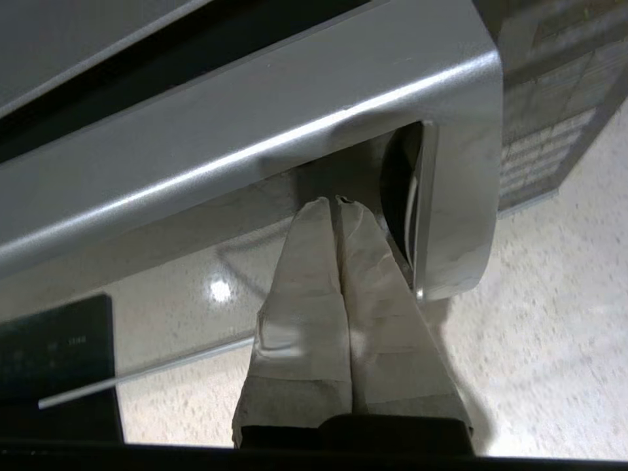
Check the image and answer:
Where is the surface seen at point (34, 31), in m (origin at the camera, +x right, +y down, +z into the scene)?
(-0.086, -0.063, 0.124)

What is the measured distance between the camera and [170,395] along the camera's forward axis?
1.259 ft

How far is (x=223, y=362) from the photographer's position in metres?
0.381

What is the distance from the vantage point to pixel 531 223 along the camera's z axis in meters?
0.349

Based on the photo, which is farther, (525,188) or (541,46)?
(525,188)

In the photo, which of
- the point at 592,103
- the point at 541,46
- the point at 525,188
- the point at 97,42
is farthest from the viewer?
the point at 525,188

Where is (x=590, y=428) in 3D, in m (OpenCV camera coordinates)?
(0.193, 0.136, 0.301)

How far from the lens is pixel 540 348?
1.060ft

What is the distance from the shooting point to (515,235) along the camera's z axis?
0.351 meters

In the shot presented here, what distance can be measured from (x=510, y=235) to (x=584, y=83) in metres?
0.175

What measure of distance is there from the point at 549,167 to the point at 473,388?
0.172 meters

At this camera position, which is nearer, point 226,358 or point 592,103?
point 592,103

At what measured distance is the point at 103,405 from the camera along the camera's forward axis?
0.387 metres

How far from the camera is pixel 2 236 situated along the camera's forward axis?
0.378 feet

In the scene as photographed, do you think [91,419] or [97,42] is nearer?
[97,42]

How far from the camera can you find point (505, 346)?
12.96 inches

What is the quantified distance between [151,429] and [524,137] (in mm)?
382

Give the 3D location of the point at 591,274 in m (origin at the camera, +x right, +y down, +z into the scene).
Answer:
(0.211, 0.030, 0.329)

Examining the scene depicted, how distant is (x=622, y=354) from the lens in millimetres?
309

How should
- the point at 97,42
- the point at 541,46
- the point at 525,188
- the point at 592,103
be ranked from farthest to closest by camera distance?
the point at 525,188
the point at 592,103
the point at 541,46
the point at 97,42

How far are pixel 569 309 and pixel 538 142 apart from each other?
6.01 inches

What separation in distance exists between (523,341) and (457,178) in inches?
9.58
